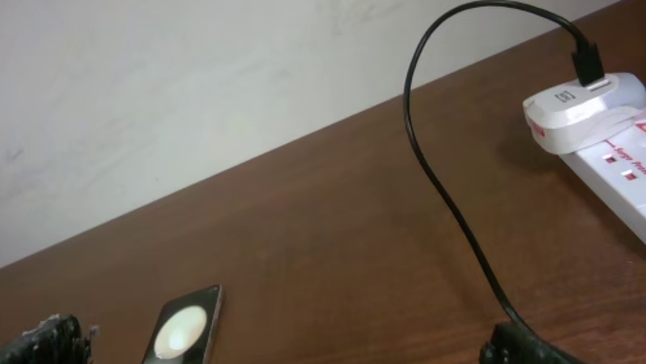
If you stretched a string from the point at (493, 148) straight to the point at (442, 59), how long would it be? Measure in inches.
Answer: 8.3 inches
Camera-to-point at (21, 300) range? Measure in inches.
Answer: 23.5 inches
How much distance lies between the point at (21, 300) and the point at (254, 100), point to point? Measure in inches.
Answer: 18.2 inches
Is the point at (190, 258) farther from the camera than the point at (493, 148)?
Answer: Yes
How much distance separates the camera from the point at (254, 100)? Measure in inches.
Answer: 23.6 inches
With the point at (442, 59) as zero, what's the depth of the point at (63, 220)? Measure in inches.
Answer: 4.9 inches
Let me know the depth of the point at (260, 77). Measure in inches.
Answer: 22.9 inches
